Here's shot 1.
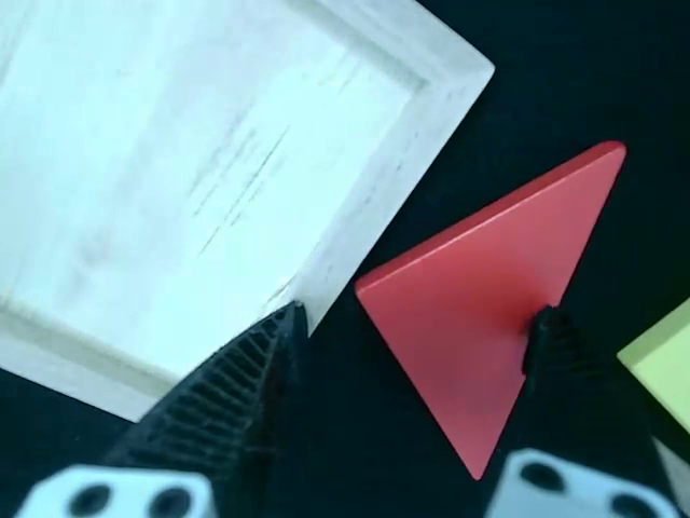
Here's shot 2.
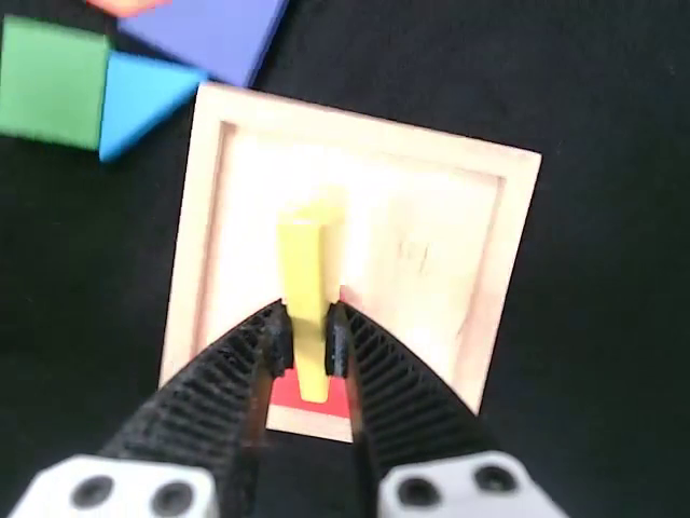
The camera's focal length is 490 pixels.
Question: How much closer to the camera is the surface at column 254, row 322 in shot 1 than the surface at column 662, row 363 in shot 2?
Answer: 7.1 centimetres.

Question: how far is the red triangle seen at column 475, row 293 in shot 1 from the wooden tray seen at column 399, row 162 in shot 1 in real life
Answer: 3.8 centimetres.

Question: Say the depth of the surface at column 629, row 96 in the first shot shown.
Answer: 10.9 centimetres.

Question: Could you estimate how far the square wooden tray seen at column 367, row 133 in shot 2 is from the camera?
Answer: 17.7 centimetres.

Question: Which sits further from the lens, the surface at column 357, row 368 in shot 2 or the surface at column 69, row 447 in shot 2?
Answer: The surface at column 69, row 447 in shot 2.

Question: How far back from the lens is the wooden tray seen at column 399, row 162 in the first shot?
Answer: 11.2 centimetres.

